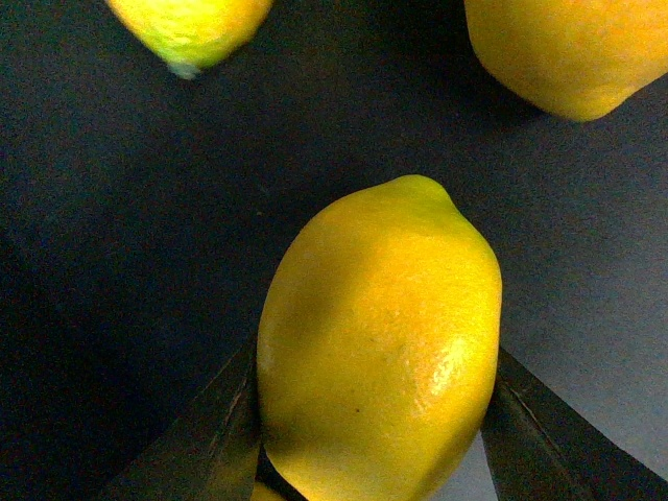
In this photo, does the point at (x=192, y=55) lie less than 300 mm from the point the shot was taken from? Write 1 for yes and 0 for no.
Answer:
1
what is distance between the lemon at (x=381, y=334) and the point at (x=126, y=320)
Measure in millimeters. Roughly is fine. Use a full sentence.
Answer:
The distance separating the lemon at (x=381, y=334) and the point at (x=126, y=320) is roughly 175 mm.
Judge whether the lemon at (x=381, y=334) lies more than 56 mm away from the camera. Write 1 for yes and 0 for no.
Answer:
1
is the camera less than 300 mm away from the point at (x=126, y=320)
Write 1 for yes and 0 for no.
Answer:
1
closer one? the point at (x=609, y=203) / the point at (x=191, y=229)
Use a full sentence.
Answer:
Weighing the point at (x=609, y=203) against the point at (x=191, y=229) for camera distance, the nearer is the point at (x=609, y=203).
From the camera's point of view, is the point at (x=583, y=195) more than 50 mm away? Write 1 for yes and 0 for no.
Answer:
1
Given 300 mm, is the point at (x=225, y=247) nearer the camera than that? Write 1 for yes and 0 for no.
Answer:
1
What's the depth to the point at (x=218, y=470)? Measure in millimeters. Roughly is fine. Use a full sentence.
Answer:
The camera sees the point at (x=218, y=470) at a depth of 66 mm.
